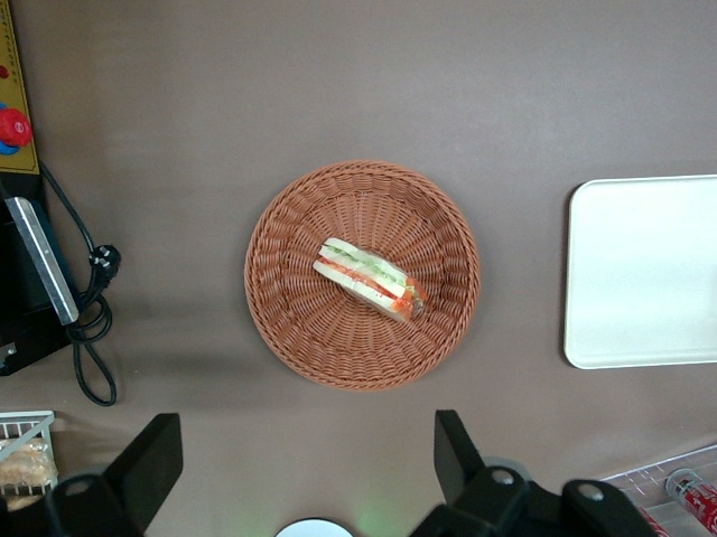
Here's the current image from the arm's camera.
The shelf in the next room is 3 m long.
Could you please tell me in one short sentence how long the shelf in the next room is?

The shelf in the next room is 3 m long.

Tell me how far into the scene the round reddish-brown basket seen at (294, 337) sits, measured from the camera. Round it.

23 inches

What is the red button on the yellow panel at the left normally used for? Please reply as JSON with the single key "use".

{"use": "stopping a machine in an emergency"}

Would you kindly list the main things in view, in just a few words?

Round basket, sandwich, pale tray, red cans, black cable

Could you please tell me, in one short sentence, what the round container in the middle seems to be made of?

It seems to be made of woven wicker.

